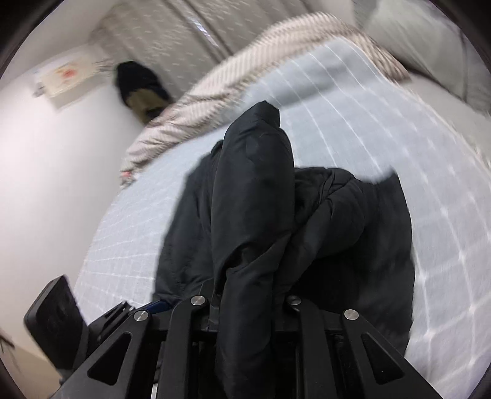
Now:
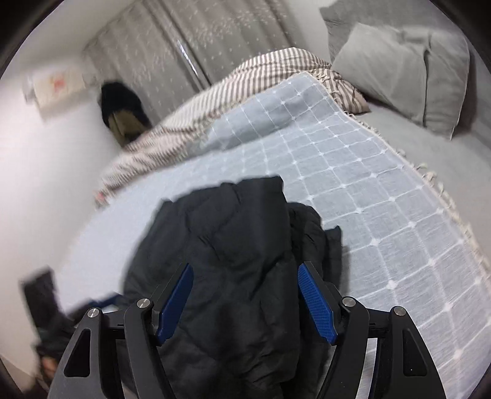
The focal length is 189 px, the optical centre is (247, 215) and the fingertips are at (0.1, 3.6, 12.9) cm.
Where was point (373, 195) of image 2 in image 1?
[433, 162]
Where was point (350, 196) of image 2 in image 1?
[412, 160]
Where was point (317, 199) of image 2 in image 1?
[379, 160]
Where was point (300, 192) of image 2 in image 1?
[364, 156]
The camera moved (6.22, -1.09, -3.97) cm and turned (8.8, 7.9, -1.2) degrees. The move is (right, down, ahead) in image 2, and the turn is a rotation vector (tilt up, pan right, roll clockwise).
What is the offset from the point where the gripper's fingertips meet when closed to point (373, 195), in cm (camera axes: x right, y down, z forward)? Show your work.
Same point in image 1: (433, 162)
Lens distortion: too large to triangulate
Estimated depth ~ 26.7 cm
Right of the camera ~ 21.0 cm
Down from the camera ~ -3.5 cm
Offset = (right, down, depth) - fingertips = (21.0, -3.5, 26.7) - (0.1, 3.6, 12.9) = (20.9, -7.1, 13.8) cm
Between the fingers? no
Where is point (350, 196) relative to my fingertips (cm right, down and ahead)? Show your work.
Same point in image 1: (412, 160)
Lens distortion: too large to triangulate
Estimated depth ~ 28.8 cm
Right of the camera ~ 17.5 cm
Down from the camera ~ -3.4 cm
Offset = (right, down, depth) - fingertips = (17.5, -3.4, 28.8) - (0.1, 3.6, 12.9) = (17.4, -7.0, 15.9) cm
Between the fingers? no
